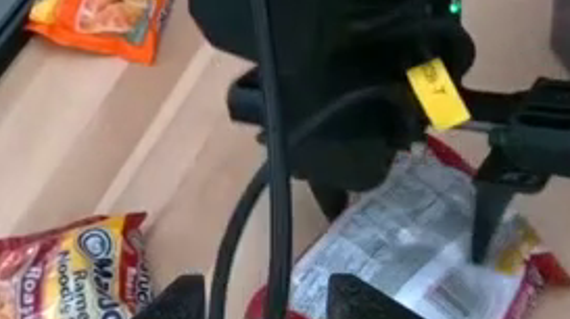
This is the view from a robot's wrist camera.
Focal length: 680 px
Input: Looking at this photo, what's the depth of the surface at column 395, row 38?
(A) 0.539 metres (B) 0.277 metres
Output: B
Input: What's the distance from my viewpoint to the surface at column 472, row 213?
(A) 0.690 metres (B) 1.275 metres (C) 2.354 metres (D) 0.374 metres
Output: D
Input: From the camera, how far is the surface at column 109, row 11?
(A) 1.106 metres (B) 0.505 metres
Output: B
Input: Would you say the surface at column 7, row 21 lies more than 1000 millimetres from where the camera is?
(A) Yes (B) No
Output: B
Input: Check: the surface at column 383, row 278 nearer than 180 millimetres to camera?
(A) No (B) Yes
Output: A
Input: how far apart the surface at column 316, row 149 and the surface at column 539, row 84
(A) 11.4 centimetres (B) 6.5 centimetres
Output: A
